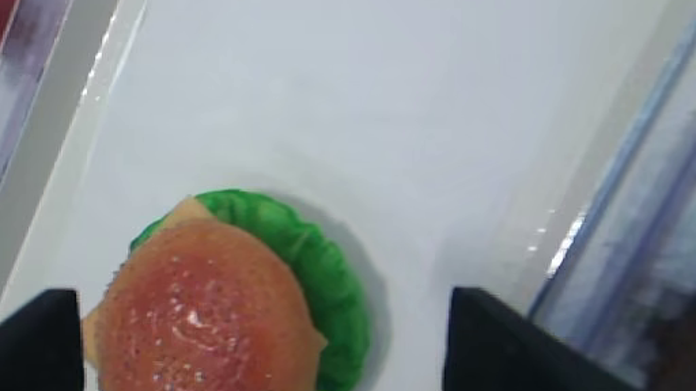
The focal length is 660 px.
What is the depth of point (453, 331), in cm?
11.6
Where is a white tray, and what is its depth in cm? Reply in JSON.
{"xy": [367, 60], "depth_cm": 29.4}
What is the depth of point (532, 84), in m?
0.270
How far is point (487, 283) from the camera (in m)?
0.279
